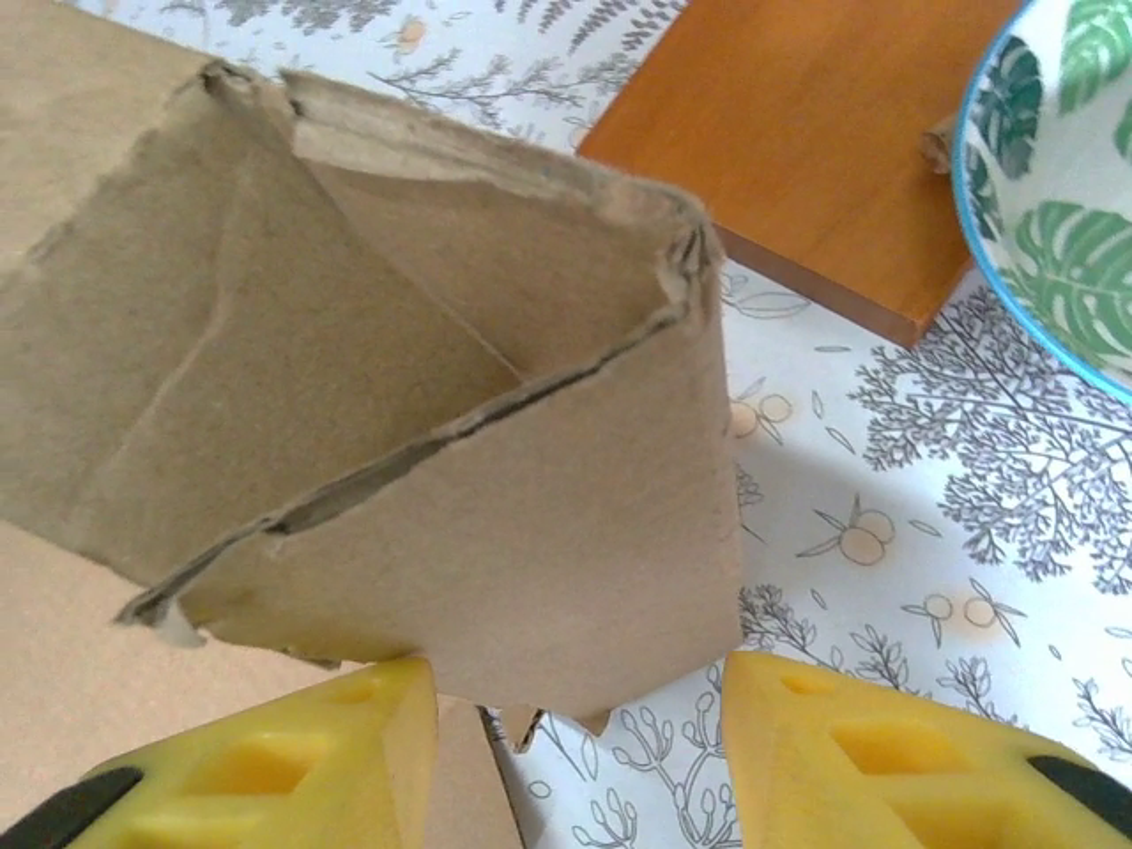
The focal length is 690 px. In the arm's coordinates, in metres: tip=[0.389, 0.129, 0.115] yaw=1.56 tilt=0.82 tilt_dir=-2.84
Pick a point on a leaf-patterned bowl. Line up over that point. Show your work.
Leaf-patterned bowl: pixel (1044, 131)
Going straight down, the gripper lands at: (677, 674)
Error right in the image ≈ 0.099 m
Error up in the image ≈ 0.123 m
Image right, in the arm's axes = (cos(yaw), sin(yaw)) = (cos(1.56), sin(1.56)) = (0.011, 1.000)
Image up, in the arm's axes = (-sin(yaw), cos(yaw)) = (-1.000, 0.011)
Move = error right · image right + error up · image up = 0.099 · (0.011, 1.000) + 0.123 · (-1.000, 0.011) = (-0.122, 0.100) m
Goal = tip + move = (0.389, 0.129) + (-0.122, 0.100) = (0.267, 0.229) m
Length of the move = √((-0.122)² + 0.100²) = 0.158 m
Already lined up (within 0.02 m)? 0.158 ≥ 0.02, so no
